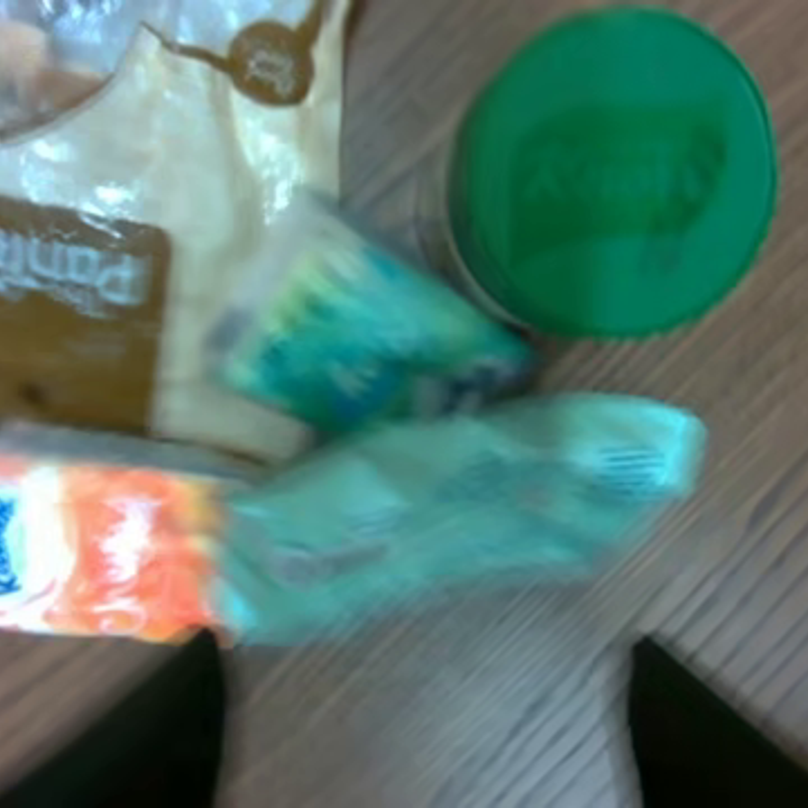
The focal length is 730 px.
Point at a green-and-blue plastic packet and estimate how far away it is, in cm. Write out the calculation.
Pixel: (351, 344)
Edges: (312, 426), (419, 273)
Apparent size = √((419 − 312)² + (426 − 273)²) = 187 px
Actual size ≈ 5.5 cm
Depth = focal length × actual size / apparent size = 730 × 5.5 / 187 = 21.5 cm
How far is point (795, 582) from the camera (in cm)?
25.9
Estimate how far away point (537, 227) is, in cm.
14.5
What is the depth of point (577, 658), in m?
0.252
